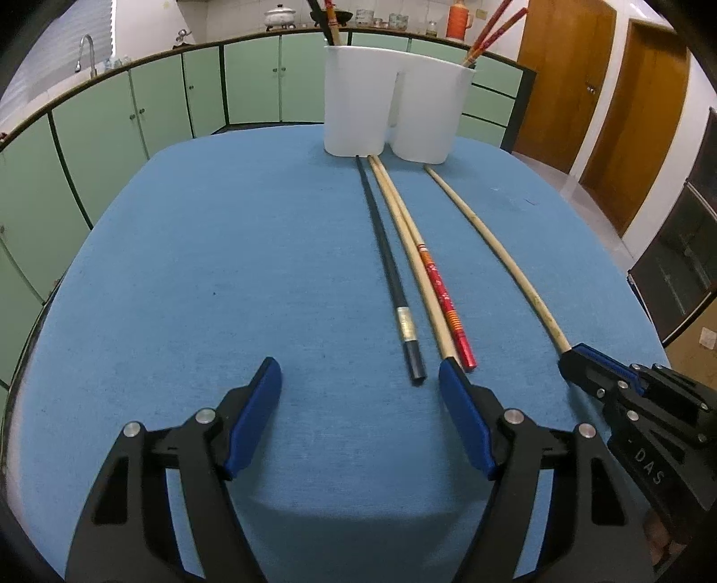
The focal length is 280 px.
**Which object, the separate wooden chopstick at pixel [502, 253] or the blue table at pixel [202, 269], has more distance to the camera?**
separate wooden chopstick

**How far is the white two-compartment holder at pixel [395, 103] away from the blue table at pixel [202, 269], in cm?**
23.1

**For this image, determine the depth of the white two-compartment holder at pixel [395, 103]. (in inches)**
8.9

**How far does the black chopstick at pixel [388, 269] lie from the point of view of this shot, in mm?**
162

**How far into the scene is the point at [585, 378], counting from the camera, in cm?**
10.6

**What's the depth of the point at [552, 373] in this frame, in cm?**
12.7

